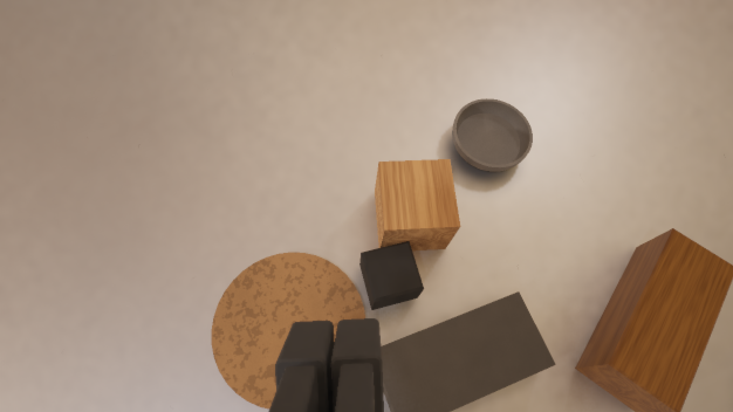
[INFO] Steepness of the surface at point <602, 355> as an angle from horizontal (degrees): 90
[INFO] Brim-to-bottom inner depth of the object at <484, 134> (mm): 11
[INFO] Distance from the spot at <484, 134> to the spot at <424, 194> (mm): 94
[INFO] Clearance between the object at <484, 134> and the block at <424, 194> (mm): 26
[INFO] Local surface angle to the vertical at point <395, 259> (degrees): 90
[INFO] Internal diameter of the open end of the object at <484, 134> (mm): 52
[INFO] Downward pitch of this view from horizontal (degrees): 67
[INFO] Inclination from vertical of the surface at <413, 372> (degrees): 90
